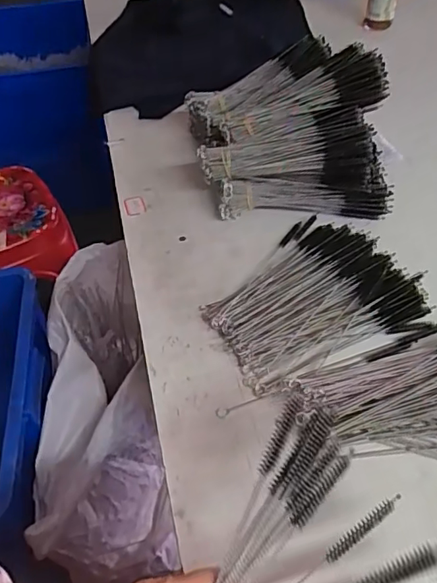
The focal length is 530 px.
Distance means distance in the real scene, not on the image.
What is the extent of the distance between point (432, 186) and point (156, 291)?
39.3 centimetres

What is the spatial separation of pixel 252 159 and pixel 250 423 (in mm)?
319

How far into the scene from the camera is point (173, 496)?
0.408 metres

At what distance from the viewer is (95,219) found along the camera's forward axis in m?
1.590

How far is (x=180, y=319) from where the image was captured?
53.2cm

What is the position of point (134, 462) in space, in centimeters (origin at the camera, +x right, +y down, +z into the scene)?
(-11.0, 22.3, 69.4)

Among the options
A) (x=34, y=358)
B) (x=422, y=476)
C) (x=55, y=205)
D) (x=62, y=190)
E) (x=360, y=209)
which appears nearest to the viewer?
(x=422, y=476)

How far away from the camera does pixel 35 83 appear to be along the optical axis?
1.385 meters

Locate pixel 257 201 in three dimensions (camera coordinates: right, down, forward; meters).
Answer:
(0.046, -0.107, 0.623)

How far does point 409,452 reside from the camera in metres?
0.417

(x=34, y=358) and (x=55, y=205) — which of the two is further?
(x=55, y=205)

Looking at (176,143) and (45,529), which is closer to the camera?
(45,529)

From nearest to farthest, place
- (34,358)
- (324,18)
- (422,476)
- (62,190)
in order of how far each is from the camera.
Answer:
(422,476) < (34,358) < (324,18) < (62,190)

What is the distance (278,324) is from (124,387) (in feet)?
0.827

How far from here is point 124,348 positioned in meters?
0.884

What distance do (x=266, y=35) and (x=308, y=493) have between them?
104.6cm

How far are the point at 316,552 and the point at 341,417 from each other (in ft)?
0.333

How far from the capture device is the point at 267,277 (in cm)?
55.1

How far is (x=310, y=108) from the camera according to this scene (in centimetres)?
61.2

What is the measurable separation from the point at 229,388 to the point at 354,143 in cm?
30.7

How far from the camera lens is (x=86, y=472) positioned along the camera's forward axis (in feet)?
2.103

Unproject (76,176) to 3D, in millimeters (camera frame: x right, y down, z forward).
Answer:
(-399, -322, 1474)

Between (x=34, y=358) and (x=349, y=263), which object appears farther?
(x=34, y=358)
